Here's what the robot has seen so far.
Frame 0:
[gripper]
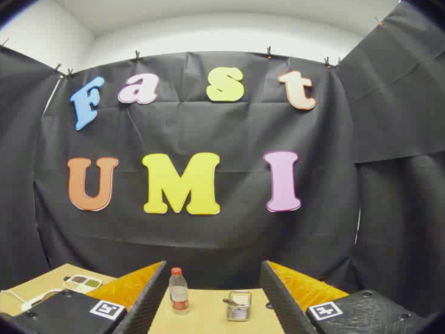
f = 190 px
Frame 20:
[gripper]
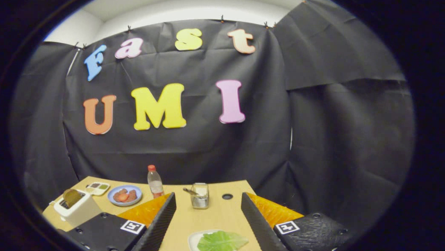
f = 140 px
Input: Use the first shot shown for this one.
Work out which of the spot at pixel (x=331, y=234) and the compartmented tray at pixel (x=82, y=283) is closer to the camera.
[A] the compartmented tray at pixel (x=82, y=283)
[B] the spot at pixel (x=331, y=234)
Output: [A]
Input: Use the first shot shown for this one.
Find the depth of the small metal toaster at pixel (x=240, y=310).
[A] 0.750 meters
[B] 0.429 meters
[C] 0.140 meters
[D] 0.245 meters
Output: [B]
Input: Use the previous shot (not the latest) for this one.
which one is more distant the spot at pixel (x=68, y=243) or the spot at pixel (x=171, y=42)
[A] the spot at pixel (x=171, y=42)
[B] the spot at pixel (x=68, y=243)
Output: [A]
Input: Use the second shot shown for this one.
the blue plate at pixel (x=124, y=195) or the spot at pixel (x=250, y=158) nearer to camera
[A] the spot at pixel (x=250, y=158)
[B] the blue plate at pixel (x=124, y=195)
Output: [B]
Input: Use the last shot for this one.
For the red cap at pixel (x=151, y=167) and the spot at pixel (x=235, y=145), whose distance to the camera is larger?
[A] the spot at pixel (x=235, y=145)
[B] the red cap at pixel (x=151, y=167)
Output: [A]
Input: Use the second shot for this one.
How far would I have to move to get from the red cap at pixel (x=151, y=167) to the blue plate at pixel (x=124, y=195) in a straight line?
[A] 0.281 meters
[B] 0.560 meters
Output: [A]
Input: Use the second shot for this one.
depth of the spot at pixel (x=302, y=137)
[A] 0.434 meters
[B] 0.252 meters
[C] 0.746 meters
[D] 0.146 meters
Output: [C]
